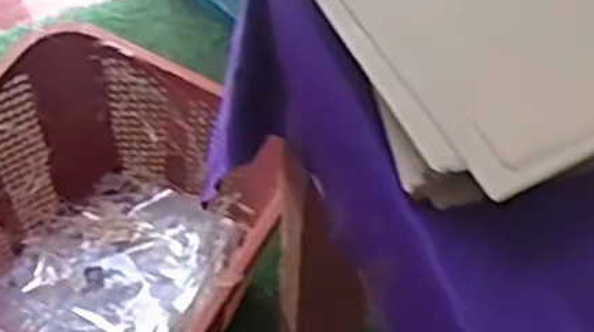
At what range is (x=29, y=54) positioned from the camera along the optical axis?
43.01 inches

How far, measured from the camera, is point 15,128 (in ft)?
3.824

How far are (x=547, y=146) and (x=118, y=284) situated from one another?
835mm

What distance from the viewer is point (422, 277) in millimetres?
448

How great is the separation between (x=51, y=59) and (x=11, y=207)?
234 millimetres

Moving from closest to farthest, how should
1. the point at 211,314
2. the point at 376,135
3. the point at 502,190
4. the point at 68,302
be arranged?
the point at 502,190 → the point at 376,135 → the point at 211,314 → the point at 68,302

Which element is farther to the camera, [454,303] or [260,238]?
[260,238]

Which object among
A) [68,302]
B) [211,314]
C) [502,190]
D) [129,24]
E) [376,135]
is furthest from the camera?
[129,24]

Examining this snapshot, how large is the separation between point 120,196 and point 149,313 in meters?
0.237

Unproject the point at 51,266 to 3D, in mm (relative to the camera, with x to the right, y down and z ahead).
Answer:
(-338, 139, 1221)

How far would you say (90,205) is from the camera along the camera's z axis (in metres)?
1.307

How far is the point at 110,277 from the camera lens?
1.176 m

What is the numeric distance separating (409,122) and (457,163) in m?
0.032

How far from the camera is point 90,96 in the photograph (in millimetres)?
1229

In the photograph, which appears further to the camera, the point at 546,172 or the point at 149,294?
the point at 149,294

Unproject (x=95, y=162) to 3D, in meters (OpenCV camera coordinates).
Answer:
(-0.303, -0.005, 1.340)

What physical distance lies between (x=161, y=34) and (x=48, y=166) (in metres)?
0.462

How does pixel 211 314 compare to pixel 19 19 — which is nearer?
pixel 211 314

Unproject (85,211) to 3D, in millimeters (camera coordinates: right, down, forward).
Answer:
(-306, 67, 1289)

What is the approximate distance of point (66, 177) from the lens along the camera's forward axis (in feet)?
4.352

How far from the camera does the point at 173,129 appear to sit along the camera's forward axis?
3.976ft

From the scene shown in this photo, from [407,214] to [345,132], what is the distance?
0.229 ft

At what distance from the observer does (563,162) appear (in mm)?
432
